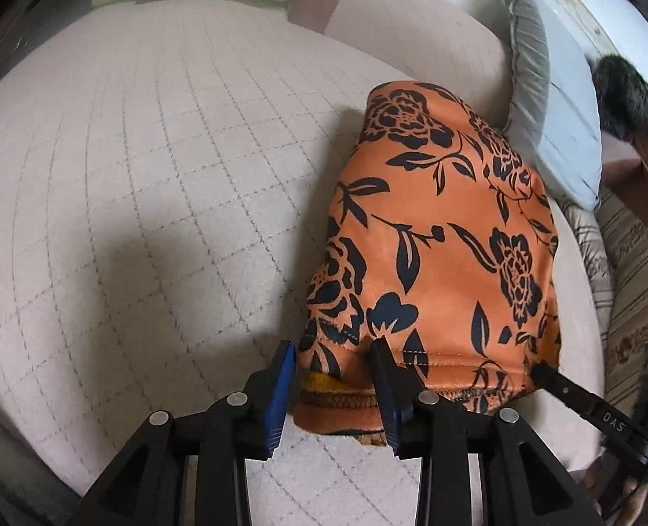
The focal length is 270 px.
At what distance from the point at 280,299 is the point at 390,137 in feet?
0.39

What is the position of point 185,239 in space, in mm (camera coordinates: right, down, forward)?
(-81, -14, 144)

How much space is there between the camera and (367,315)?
116 millimetres

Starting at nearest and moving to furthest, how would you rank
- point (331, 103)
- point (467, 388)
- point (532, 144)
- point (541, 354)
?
point (467, 388)
point (541, 354)
point (331, 103)
point (532, 144)

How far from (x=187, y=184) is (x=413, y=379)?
6.68 inches

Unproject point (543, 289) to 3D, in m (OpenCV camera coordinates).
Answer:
(0.182, 0.020, 0.169)

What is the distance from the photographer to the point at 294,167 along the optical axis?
198mm

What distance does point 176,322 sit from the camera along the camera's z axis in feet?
0.41

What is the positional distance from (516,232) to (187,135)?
0.879 feet

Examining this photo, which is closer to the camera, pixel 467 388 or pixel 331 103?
pixel 467 388

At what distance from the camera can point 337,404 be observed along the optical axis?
0.10 metres

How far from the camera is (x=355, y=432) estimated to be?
0.318 feet

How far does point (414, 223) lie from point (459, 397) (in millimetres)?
96

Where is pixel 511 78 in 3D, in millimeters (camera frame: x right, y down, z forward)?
(407, -416, 382)

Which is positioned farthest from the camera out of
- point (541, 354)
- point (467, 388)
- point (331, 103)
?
point (331, 103)

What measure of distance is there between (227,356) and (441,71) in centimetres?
60.6

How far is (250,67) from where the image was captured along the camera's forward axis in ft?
0.79

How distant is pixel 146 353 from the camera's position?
4.36 inches

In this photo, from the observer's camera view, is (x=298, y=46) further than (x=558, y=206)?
No

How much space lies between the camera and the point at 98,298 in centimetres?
11.0

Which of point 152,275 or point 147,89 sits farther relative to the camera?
point 147,89

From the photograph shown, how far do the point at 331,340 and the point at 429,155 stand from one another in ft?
0.42

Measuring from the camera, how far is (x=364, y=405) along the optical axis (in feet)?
0.33
